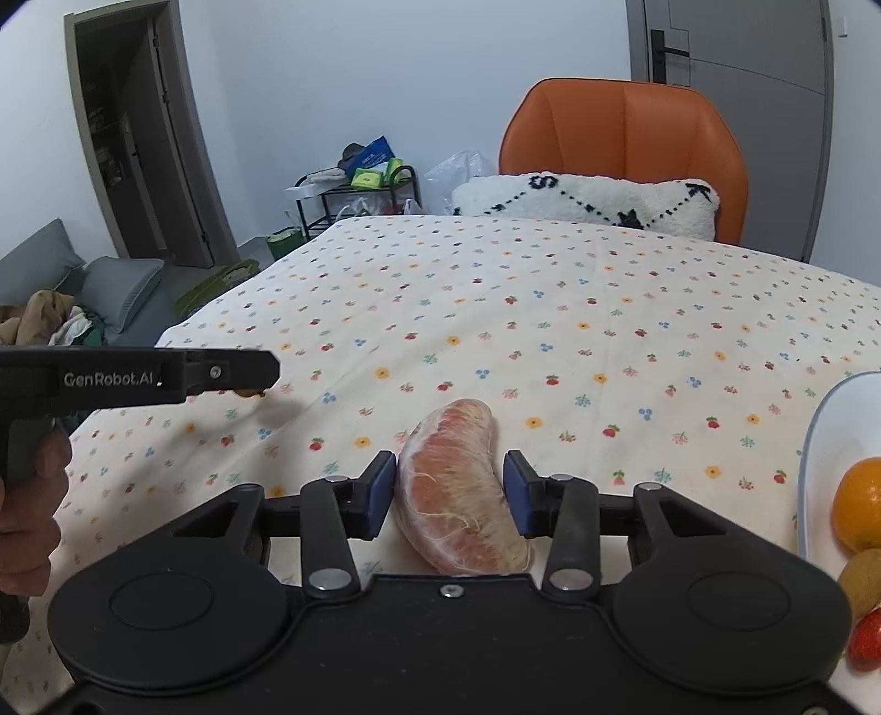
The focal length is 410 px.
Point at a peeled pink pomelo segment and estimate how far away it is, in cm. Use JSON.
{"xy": [451, 507], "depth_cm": 10.9}
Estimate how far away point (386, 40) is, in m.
1.45
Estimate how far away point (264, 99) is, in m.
1.84
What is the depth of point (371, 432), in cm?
19.7
